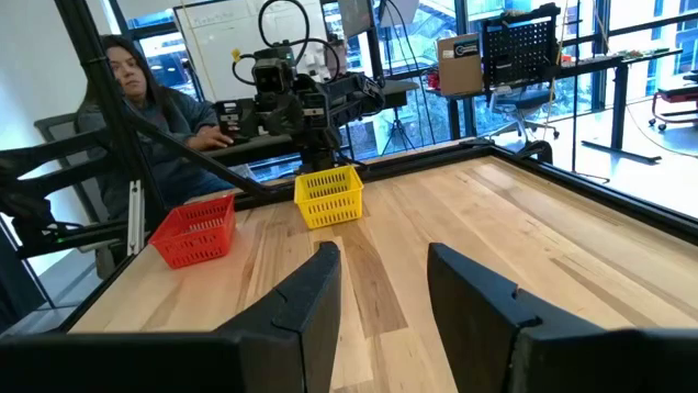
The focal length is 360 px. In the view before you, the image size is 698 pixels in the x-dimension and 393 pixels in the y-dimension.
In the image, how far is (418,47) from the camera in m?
3.50

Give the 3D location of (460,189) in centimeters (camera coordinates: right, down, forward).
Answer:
(20.1, -1.3, 63.6)

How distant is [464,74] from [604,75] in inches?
85.62

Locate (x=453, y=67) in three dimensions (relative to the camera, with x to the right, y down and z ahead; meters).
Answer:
(0.690, -0.847, 2.319)

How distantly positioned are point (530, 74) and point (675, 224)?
216.8cm

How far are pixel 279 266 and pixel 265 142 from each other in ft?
2.29

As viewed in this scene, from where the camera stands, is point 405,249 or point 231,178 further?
point 231,178

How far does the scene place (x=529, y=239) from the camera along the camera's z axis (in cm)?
44.1

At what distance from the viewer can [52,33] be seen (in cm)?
245.4

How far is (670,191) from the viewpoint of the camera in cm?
217.3

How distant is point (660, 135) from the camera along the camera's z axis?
3.08 meters

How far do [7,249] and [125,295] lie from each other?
95.20 inches

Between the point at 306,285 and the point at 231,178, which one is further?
the point at 231,178

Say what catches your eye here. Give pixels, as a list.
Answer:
- seated person [141,109]

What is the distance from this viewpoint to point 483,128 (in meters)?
3.67

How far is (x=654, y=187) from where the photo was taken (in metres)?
2.26

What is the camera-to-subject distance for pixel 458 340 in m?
0.08

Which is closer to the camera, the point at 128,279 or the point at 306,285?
the point at 306,285
